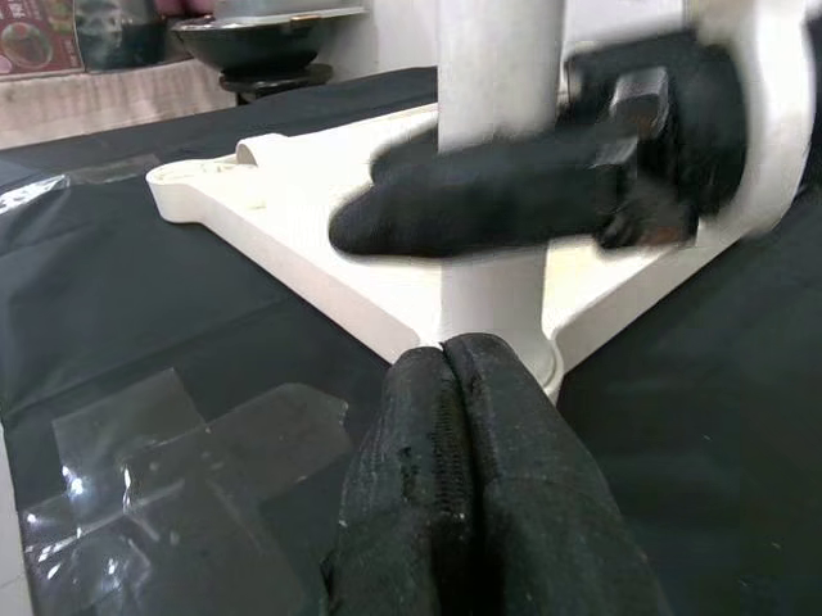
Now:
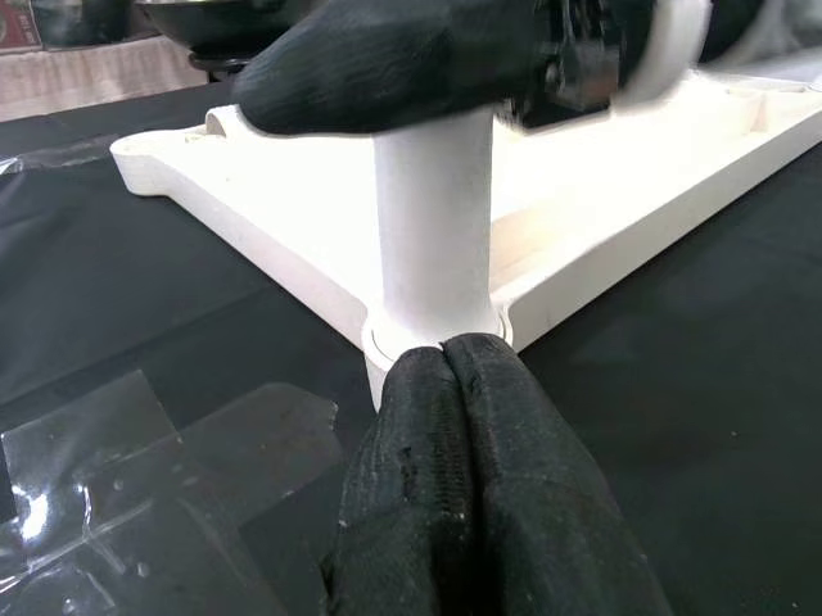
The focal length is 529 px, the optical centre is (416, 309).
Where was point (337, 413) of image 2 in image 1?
[347, 410]
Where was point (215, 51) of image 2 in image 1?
[244, 74]
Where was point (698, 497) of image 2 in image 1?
[668, 492]
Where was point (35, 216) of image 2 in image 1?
[79, 228]
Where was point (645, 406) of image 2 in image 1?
[627, 411]
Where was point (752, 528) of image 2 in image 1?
[715, 519]
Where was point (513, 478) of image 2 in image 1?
on the gripper
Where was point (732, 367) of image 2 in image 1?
[712, 378]
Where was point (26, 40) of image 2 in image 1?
[70, 63]
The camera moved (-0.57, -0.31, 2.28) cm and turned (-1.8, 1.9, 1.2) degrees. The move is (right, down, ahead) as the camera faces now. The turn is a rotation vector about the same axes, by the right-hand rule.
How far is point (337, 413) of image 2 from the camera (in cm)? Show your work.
Same point in image 1: (347, 410)
Lens distortion: small
With the camera's turn undone = (347, 410) rotated by (1.8, -1.9, -1.2) degrees = (331, 395)
Disparity in y = 395 - 413 = -18 px
Pixels from centre = 395 - 309 = 86 px
Depth = (focal length · move down - pixels from centre · move ahead) / disparity = (529 · (-0.31) - 86 · 2.28) / (-18) = (-163.99 - 196.08) / (-18) = -360.07 / (-18) = 20.0 cm
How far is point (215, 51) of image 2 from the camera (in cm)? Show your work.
Same point in image 1: (244, 74)
Lens distortion: small
With the camera's turn undone = (244, 74) rotated by (1.8, -1.9, -1.2) degrees = (216, 55)
Disparity in y = 55 - 51 = 4 px, too small to triangulate
Depth ≈ 101.1 cm
